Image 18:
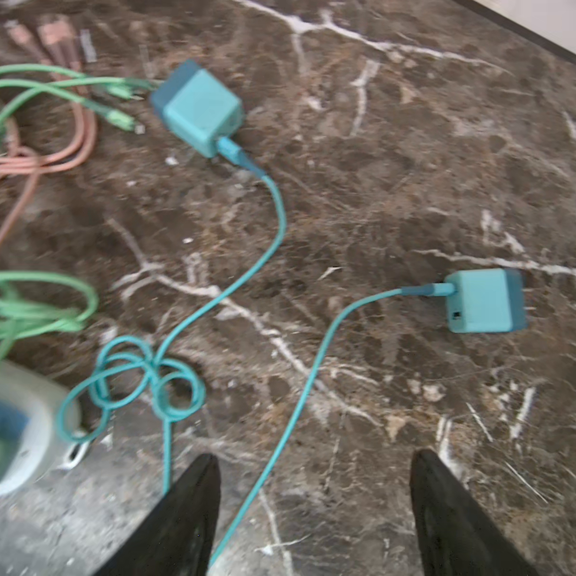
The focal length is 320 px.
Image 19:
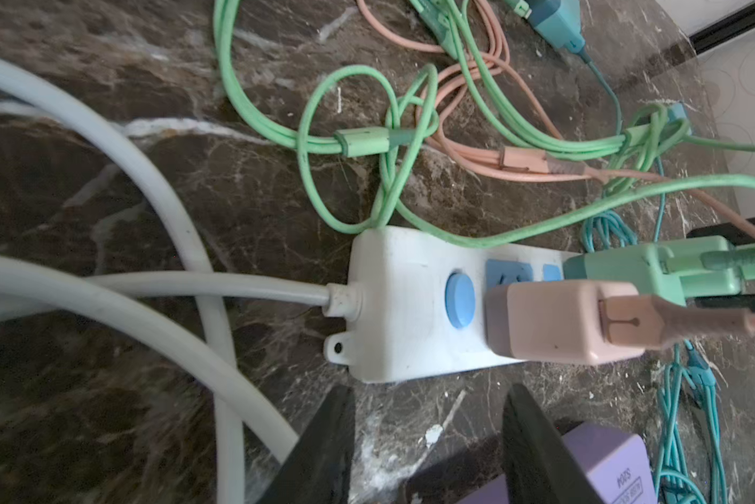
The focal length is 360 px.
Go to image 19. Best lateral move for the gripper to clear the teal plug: left.
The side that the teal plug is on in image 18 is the left.
